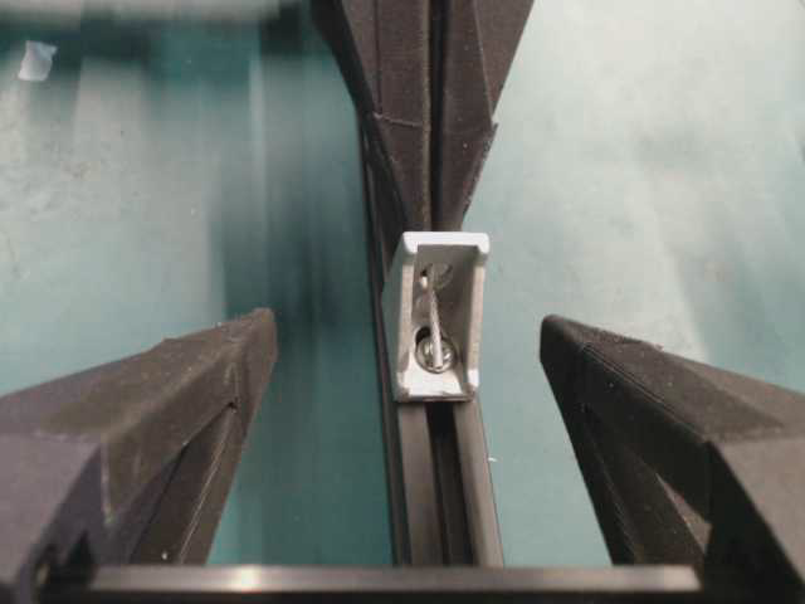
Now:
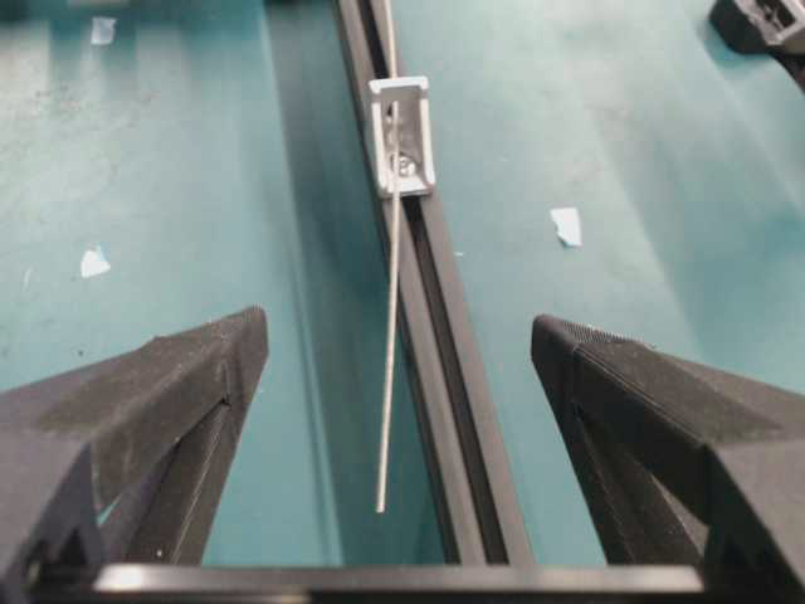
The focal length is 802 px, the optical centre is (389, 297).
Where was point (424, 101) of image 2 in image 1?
[481, 269]
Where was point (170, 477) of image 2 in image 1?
on the gripper
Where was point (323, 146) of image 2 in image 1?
[317, 269]
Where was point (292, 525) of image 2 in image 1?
out of view
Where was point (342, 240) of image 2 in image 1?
[328, 421]
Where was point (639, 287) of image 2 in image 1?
hidden
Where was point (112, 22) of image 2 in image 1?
[51, 50]
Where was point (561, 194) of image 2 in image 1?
hidden
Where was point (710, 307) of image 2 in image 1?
out of view
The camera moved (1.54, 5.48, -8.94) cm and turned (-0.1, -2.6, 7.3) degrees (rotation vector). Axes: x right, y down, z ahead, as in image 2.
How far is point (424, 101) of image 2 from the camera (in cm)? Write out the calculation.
Same point in image 1: (481, 269)
Lens distortion: small
Corrected for the turn = (481, 269) rotated by (0.1, 2.6, -7.3) degrees = (514, 254)
Shift in y = 254 - 101 = 153 px
Pixels from centre = 254 - 297 = -43 px
Depth = (focal length * move down - pixels from centre * move ahead) / shift = (802 * 5.48 - (-43) * (-8.94)) / 153 = (4394.96 - 384.42) / 153 = 4010.54 / 153 = 26.2 cm
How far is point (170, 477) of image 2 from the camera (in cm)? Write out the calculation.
Same point in image 1: it moves with the camera, so can't triangulate
Estimated depth ≈ 13.2 cm
